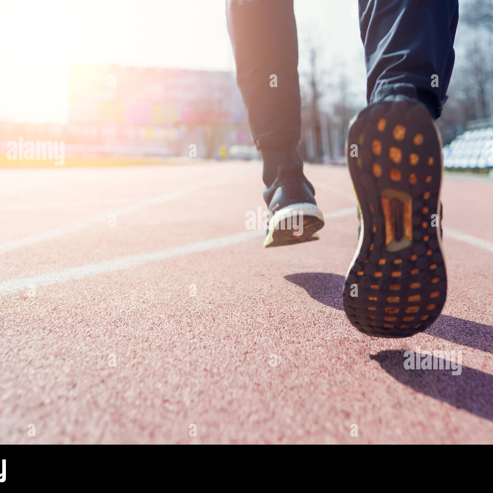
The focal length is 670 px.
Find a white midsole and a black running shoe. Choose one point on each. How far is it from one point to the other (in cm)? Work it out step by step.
White midsole: at (293, 218), depth: about 104.3 cm
Black running shoe: at (395, 220), depth: about 95.3 cm
Difference in the image plane: about 14.2 cm
Depth difference = 104.3 - 95.3 = 9.0 cm
Total distance = sqrt(difference in the image plane^2 + depth difference^2) = sqrt(14.2^2 + 9.0^2) = 16.8 cm
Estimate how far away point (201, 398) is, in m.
0.934
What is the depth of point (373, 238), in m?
0.954
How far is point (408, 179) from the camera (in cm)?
94.9
